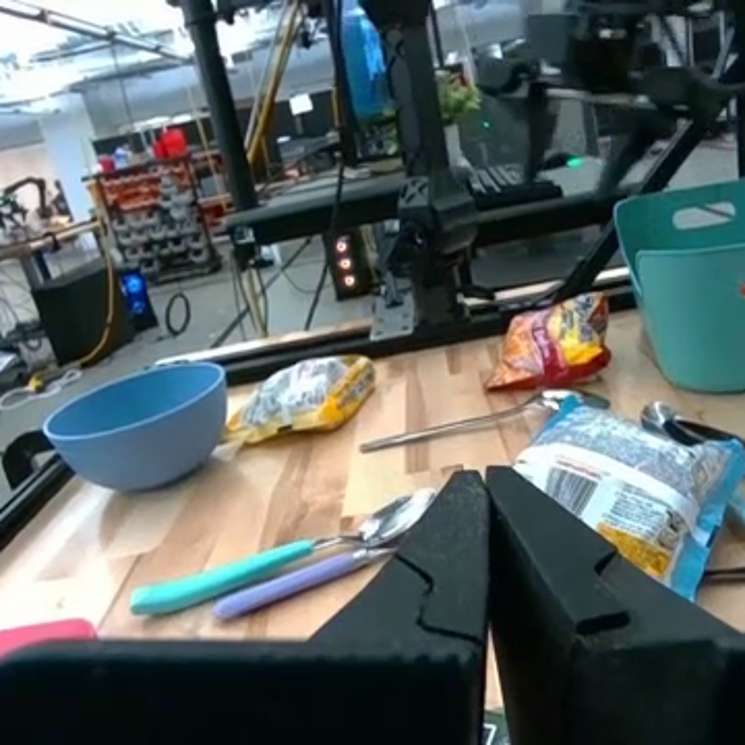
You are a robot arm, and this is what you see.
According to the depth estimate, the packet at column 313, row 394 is 57.7 cm from the camera.
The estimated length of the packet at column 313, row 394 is 12.0 cm.
